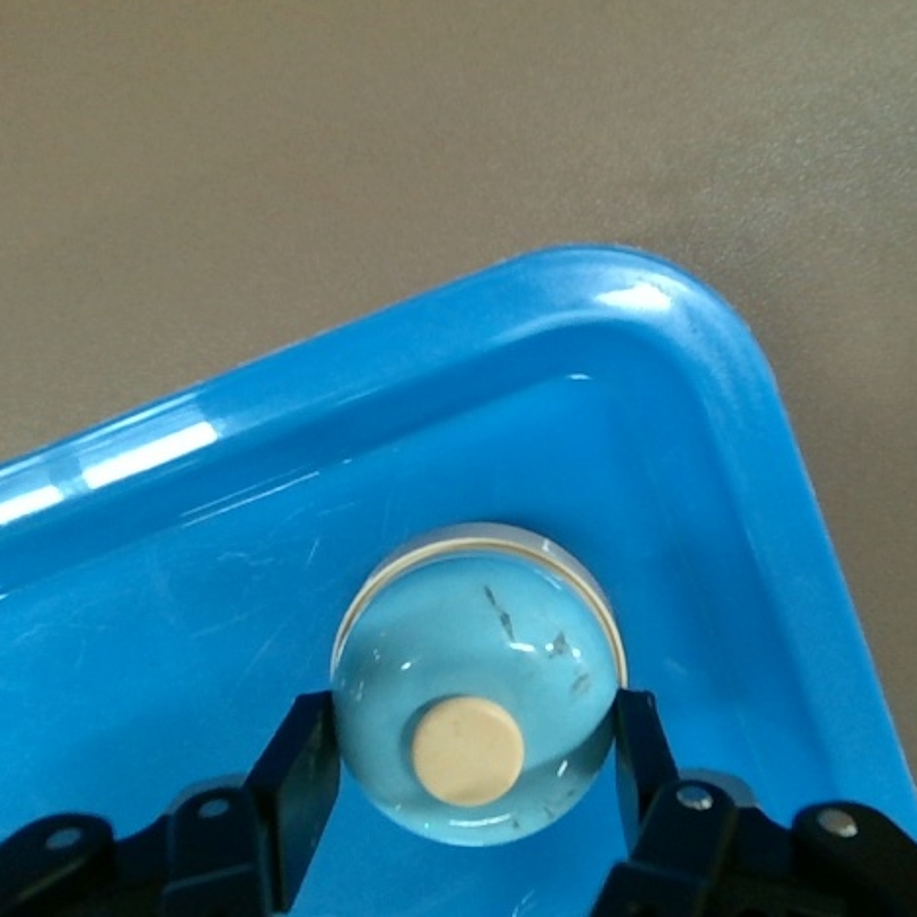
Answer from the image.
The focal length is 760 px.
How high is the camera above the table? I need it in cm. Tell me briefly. The lens's height over the table is 17.1 cm.
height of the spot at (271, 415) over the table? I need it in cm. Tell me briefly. Relative to the table, the height of the spot at (271, 415) is 3.5 cm.
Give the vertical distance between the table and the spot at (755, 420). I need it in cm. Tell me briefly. Measured up from the table, the spot at (755, 420) is at 3.2 cm.
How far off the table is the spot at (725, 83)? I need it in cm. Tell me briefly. Measured up from the table, the spot at (725, 83) is at 0.0 cm.
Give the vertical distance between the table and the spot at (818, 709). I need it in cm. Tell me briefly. The spot at (818, 709) is 3.1 cm above the table.
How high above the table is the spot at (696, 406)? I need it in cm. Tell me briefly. The spot at (696, 406) is 3.0 cm above the table.
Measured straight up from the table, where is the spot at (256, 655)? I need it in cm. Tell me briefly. The spot at (256, 655) is 0.0 cm above the table.
